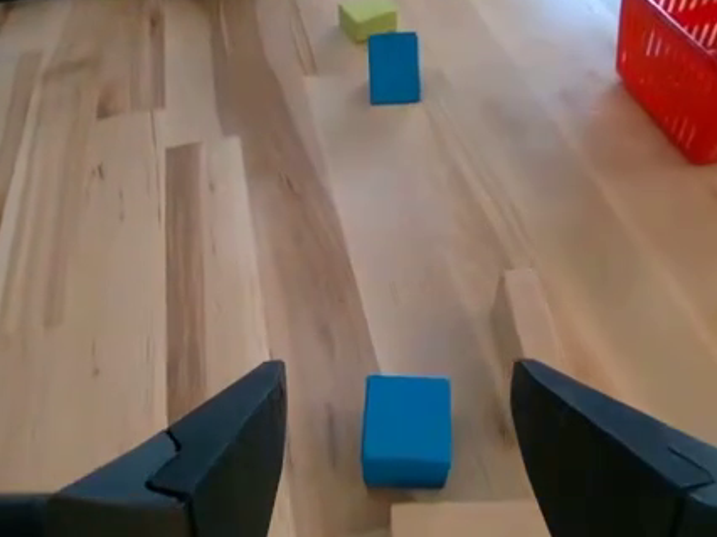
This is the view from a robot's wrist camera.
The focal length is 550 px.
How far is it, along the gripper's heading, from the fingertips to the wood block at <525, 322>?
About 9.0 cm, forward only.
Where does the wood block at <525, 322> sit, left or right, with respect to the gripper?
For the wood block at <525, 322>, it's right.
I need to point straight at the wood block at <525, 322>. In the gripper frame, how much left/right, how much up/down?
Go 5.4 cm to the right and 2.7 cm down.
